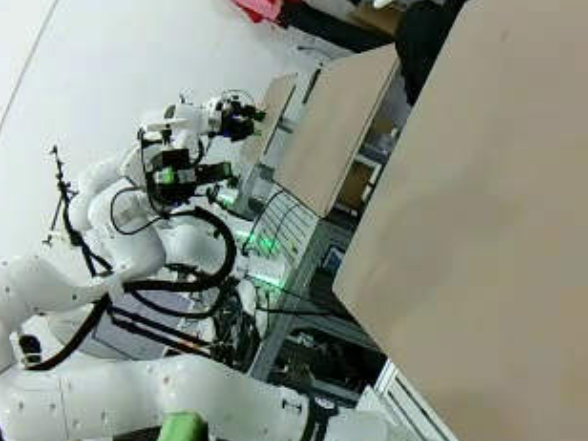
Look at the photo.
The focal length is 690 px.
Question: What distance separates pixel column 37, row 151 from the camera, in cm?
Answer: Pixel column 37, row 151 sits about 470.7 cm away.

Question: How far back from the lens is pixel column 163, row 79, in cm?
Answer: 491.3 cm or so.

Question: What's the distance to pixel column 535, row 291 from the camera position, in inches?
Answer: Somewhere near 26.2 in.

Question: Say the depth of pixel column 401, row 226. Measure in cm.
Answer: Roughly 106.8 cm.

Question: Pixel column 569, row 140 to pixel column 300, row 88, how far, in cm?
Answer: Roughly 323.2 cm in a straight line.

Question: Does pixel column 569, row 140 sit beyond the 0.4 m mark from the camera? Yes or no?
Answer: Yes

